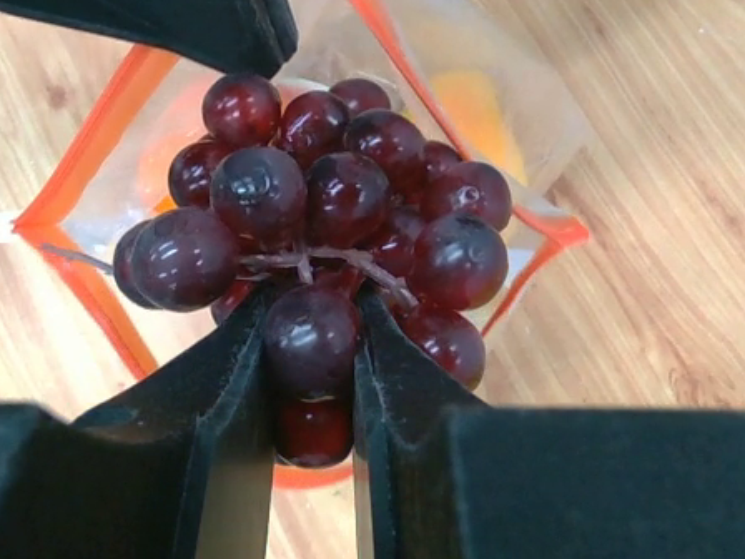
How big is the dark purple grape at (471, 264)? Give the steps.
Real size ≈ 1.7 cm
Opposite edges: (415, 253), (506, 272)
Size in pixels = √((506 - 415)² + (272 - 253)²) = 93 px
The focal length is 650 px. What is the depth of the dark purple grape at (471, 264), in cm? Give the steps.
Distance from the camera = focal length · real size / size in pixels = 650 · 1.7 / 93 = 11.9 cm
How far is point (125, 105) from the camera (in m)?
0.184
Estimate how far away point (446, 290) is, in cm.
12.0
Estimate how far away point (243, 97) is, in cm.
14.2
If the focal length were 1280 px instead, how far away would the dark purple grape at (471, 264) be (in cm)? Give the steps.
Distance from the camera = focal length · real size / size in pixels = 1280 · 1.7 / 93 = 23.4 cm
